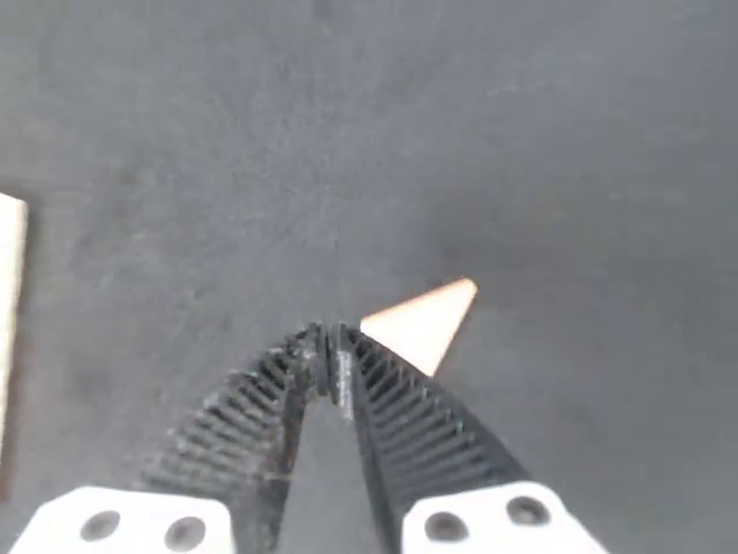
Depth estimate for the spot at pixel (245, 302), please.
15.8 centimetres
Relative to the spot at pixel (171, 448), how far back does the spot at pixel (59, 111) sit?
4.8 centimetres
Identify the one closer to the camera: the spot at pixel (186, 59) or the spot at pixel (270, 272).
the spot at pixel (186, 59)
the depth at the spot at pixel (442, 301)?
15.7 centimetres
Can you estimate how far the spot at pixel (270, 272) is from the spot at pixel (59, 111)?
6.9 centimetres
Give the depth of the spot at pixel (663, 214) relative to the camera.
14.9 centimetres
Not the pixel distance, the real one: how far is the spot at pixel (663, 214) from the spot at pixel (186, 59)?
13.6 centimetres
